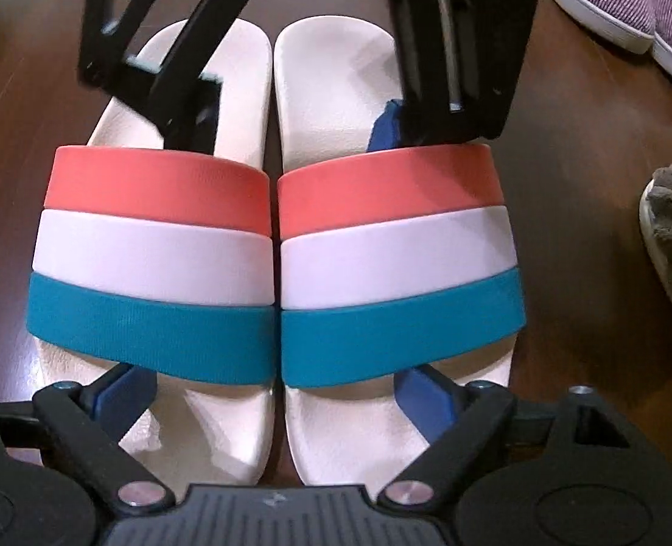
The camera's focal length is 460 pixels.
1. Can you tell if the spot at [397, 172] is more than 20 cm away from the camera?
no
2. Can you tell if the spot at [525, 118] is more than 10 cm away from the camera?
yes
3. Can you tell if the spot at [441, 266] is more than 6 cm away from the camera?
yes
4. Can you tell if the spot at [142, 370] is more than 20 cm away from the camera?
no
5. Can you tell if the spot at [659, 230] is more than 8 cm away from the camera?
yes
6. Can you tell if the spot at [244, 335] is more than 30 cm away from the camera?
no
